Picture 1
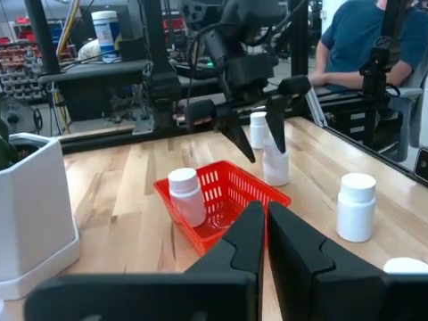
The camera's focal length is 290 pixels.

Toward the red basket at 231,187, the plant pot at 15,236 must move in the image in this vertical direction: up.
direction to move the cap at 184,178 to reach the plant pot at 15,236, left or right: left
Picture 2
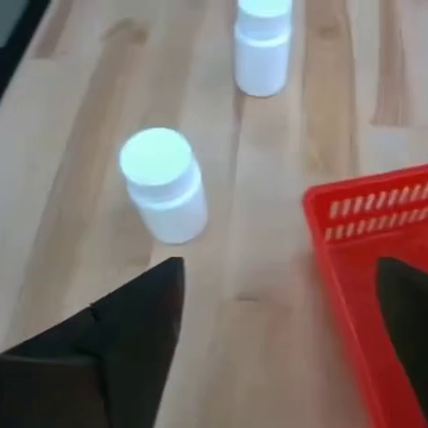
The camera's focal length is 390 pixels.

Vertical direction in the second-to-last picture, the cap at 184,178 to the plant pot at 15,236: down.
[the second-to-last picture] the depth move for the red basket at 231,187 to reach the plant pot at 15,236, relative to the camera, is closer
